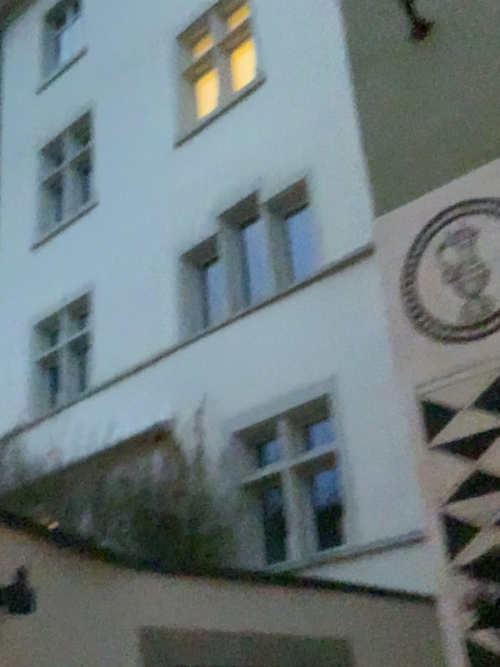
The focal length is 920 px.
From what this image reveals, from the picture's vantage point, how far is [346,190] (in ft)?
16.2

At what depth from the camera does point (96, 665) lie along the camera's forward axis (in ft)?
16.1

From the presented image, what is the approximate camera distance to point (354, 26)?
500cm

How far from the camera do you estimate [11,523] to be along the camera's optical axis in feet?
14.9

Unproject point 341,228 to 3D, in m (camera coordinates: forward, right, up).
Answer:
(4.95, 0.49, 0.56)

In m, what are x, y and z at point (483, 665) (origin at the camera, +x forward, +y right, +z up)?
(3.73, 0.95, -1.36)

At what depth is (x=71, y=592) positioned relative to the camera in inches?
191

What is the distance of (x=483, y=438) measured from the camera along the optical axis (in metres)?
4.01

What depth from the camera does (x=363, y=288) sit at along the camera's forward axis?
491 cm

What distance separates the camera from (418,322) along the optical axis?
4446 millimetres

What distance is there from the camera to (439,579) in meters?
3.93

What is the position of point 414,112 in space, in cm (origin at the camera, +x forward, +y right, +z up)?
(478, 84, 113)
